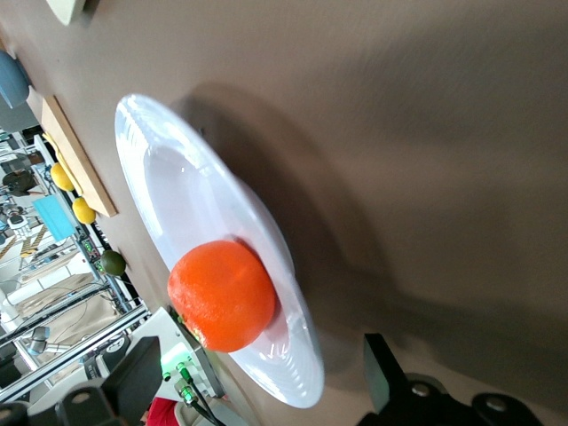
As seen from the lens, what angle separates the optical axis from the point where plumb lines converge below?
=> 60°
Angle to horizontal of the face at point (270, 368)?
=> 31°
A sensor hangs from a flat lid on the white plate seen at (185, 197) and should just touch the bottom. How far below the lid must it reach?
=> 31 millimeters
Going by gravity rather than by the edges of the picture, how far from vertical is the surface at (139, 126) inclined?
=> 69°
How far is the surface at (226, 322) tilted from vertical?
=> 35°
